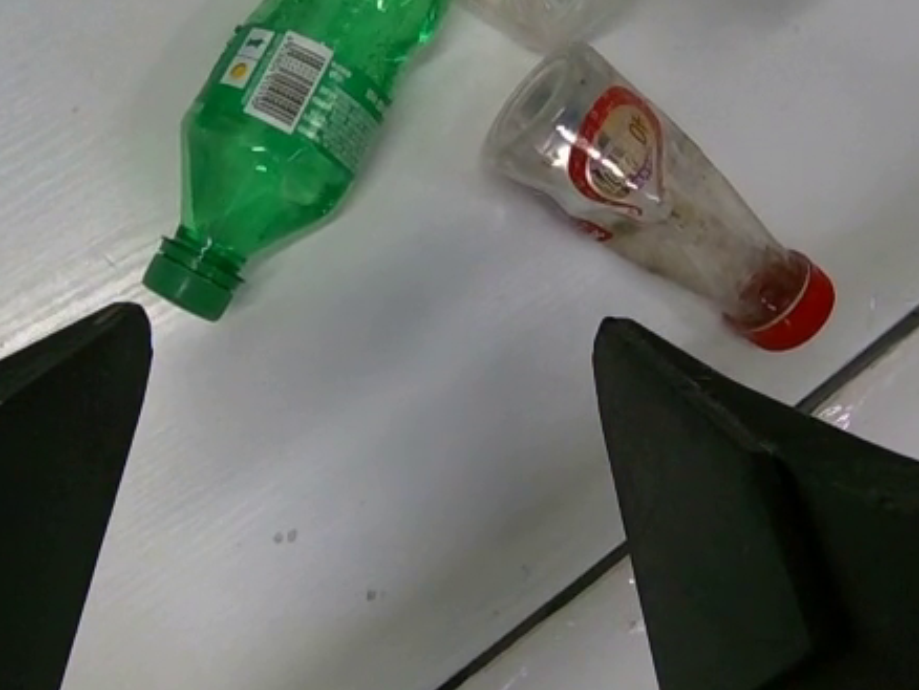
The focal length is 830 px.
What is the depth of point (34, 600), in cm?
10.5
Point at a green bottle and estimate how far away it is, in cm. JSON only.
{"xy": [282, 126], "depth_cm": 26.2}
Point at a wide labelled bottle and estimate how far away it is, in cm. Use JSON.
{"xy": [575, 135], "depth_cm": 28.2}
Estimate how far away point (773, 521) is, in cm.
7.8
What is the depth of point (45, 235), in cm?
30.2
